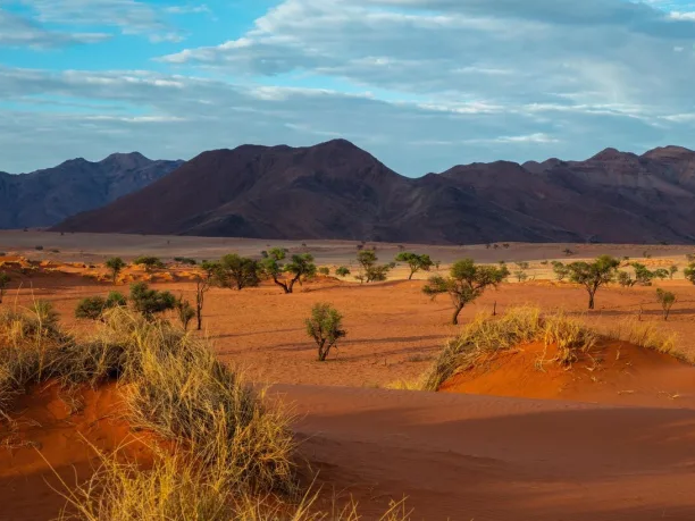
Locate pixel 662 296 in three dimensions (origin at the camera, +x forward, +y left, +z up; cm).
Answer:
(3605, -1348, -156)

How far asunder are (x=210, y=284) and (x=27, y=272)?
1420 cm

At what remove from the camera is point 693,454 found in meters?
11.1

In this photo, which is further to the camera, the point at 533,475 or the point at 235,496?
the point at 533,475

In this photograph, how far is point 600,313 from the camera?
35664 mm

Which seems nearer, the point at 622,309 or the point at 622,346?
the point at 622,346

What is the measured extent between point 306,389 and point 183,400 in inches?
282

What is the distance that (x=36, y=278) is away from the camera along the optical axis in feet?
168

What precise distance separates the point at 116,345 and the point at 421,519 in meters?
4.09

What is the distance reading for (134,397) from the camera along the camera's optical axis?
339 inches

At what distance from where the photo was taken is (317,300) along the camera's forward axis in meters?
43.3

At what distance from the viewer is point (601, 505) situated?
8.45 m

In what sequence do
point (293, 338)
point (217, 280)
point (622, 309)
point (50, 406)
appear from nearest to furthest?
point (50, 406) → point (293, 338) → point (622, 309) → point (217, 280)

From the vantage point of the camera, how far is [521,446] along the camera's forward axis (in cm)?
1161

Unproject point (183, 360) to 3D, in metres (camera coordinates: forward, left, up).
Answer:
(9.05, 1.71, -1.04)

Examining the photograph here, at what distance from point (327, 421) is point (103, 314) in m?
3.97

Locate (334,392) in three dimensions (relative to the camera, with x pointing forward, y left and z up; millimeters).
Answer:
(15336, 230, -2354)

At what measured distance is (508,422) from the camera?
12.9 m

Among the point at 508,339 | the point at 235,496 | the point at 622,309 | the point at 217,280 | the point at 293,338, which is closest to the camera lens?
the point at 235,496

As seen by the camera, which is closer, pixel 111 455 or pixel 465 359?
pixel 111 455

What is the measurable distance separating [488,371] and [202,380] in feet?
34.5

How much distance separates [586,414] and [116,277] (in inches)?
1742

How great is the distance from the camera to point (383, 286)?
49896 mm
